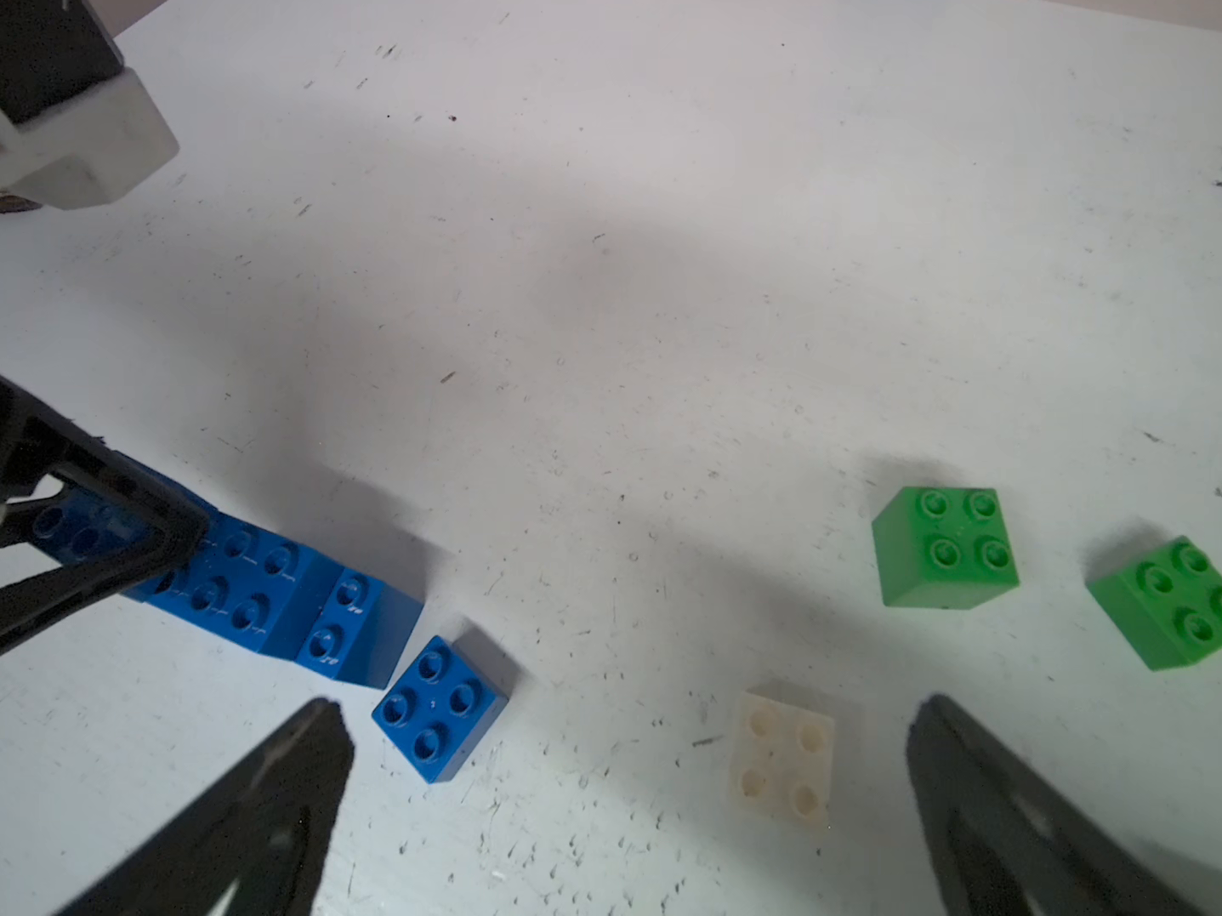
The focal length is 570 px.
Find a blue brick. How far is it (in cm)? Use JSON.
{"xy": [442, 705], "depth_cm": 19.8}
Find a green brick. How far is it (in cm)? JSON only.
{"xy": [947, 563], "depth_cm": 19.2}
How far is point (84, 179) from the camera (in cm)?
13.3
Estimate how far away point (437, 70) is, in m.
0.411
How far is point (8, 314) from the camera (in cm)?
32.5
